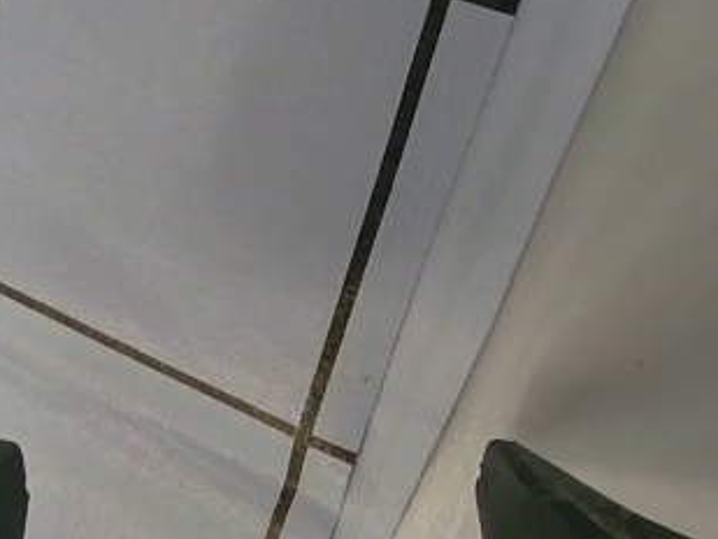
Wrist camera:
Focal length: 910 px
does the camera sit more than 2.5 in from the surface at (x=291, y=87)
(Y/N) Y
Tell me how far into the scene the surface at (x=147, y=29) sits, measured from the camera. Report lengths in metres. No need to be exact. 0.16 m
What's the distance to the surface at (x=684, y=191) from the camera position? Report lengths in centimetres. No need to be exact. 14 cm
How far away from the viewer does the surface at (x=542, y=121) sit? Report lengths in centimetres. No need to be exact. 14 cm
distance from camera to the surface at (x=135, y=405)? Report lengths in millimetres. 185 mm
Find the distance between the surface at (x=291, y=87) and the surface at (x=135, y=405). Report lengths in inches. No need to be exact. 3 in
